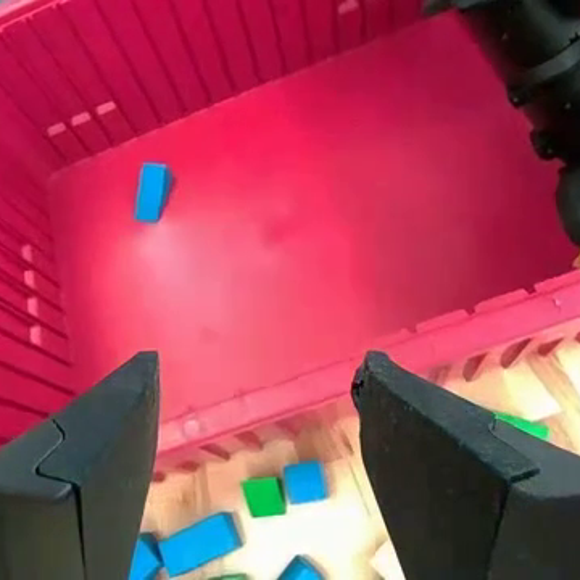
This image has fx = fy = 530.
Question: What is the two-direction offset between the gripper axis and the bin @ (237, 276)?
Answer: 0.3 in right, 4.8 in down

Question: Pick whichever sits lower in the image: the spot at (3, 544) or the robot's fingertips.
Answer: the spot at (3, 544)

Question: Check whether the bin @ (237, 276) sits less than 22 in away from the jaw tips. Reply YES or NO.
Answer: YES

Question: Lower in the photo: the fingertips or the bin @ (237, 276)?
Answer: the fingertips

